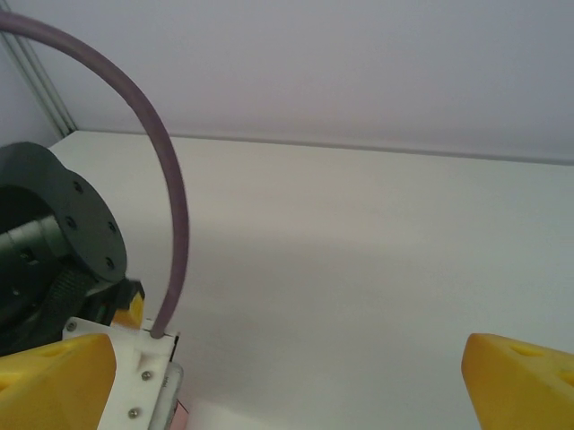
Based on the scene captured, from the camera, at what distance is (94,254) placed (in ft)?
0.525

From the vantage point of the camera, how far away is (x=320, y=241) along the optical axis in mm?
435

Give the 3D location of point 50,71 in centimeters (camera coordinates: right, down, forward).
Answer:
(-53.2, -32.2, 77.6)

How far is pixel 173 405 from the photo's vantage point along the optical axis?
218 mm

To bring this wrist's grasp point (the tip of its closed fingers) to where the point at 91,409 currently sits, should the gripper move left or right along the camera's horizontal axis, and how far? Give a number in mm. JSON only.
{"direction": "left", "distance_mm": 49}

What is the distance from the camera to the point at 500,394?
7.9 centimetres

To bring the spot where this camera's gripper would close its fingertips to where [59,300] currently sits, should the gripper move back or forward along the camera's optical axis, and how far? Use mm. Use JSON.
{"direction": "forward", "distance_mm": 59}

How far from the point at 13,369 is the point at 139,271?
390mm

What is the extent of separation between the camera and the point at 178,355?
13.54 inches

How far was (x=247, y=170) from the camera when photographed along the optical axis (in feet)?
1.902

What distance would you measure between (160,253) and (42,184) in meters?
0.325

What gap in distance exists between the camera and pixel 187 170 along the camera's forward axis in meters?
0.605

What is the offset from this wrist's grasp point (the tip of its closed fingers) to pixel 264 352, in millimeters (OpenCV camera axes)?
(-24, 96, 240)

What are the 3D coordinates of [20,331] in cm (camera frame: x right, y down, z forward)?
(-11.2, 4.9, 14.5)

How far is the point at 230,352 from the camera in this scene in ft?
1.110

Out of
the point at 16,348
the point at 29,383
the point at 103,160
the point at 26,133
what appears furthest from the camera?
the point at 26,133

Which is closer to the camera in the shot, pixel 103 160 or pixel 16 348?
pixel 16 348

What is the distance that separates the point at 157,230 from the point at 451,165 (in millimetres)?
437

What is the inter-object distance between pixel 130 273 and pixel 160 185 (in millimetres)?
188

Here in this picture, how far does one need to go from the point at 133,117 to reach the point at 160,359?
2.340 ft

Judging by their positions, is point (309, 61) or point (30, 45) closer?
point (309, 61)

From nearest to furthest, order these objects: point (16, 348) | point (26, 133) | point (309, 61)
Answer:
point (16, 348) → point (309, 61) → point (26, 133)

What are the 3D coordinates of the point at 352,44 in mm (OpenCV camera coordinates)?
(96, -259, 529)

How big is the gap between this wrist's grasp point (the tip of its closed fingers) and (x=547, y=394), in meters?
0.056

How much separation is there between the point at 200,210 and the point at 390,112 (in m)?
0.348

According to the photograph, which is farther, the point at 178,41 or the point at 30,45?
the point at 30,45

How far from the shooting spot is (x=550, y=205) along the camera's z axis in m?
0.427
